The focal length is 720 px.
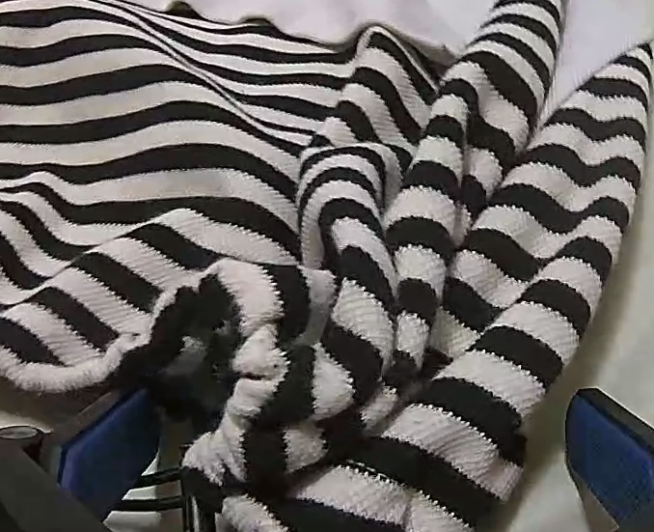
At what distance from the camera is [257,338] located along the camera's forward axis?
0.426 feet

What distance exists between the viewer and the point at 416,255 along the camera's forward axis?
6.10 inches

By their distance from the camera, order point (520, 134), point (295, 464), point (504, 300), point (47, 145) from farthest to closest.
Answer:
point (47, 145)
point (520, 134)
point (504, 300)
point (295, 464)

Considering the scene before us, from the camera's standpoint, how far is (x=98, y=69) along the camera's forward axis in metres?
0.238

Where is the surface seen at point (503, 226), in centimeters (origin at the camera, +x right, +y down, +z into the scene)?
(4.2, -0.9, 16.8)

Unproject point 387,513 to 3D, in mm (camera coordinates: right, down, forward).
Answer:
(11, 45, 127)

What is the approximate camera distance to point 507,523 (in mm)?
146

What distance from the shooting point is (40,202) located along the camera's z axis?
0.213 m

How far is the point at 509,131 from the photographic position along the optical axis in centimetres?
18.8

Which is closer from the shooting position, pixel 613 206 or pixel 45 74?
pixel 613 206

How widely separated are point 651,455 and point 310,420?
60 mm

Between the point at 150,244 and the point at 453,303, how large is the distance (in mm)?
83

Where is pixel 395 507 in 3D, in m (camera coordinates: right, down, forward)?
(0.012, 0.045, 0.127)

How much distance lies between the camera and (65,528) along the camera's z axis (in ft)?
0.235

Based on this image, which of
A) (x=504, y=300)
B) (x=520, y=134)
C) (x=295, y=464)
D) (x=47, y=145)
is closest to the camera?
(x=295, y=464)

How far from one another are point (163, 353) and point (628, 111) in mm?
150

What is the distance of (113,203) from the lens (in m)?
0.210

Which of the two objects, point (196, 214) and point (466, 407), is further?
point (196, 214)

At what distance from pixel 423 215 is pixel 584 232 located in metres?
0.042

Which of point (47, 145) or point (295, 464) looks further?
point (47, 145)

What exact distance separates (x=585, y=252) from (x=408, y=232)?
0.143 feet

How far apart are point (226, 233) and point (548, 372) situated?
92 millimetres

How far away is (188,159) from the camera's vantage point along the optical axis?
0.210 meters
